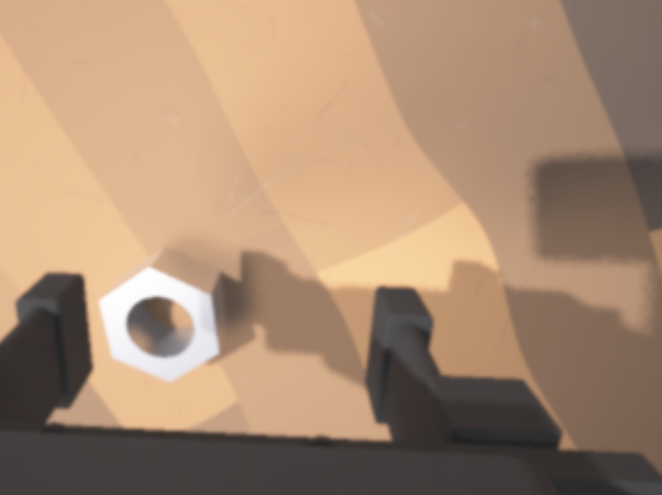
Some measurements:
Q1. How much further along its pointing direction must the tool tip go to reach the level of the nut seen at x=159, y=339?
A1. Close to 0.057 meters.

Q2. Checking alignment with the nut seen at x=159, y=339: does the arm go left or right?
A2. Easy: left.

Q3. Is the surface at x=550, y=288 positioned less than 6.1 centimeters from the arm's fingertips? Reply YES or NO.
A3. NO

